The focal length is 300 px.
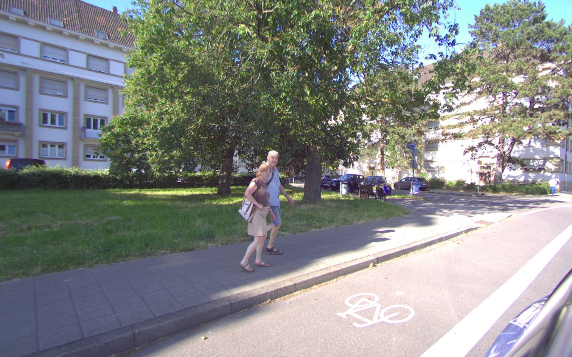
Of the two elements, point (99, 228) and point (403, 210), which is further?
point (403, 210)

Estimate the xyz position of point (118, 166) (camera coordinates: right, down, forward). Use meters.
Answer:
(-7.30, -0.37, 13.17)

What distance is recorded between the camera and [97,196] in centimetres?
1325

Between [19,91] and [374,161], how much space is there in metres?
50.1

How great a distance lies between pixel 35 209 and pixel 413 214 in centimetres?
1208

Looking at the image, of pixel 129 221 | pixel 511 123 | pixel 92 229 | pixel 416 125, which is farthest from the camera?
pixel 416 125

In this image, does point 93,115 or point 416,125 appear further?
point 416,125

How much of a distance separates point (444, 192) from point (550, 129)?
915 centimetres

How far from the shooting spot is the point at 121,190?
17.9m

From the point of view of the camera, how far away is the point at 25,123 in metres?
28.3

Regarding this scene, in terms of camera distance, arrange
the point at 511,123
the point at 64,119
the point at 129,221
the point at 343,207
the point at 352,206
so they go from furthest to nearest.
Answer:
the point at 64,119
the point at 511,123
the point at 352,206
the point at 343,207
the point at 129,221

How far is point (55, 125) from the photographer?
99.0 feet

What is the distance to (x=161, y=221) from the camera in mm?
6903

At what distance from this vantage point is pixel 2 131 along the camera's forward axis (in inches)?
1059

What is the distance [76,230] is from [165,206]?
14.4 ft

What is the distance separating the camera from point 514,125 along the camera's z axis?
25.8m

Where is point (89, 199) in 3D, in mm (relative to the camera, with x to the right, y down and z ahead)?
(-7833, 949, 12014)

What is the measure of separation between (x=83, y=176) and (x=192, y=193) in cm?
699

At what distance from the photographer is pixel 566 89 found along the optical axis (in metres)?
23.4

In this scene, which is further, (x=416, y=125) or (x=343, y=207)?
(x=416, y=125)

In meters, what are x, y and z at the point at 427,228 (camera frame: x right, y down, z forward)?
(3.89, 1.38, 7.91)

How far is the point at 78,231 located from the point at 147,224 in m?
1.40

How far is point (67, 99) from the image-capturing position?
3067cm
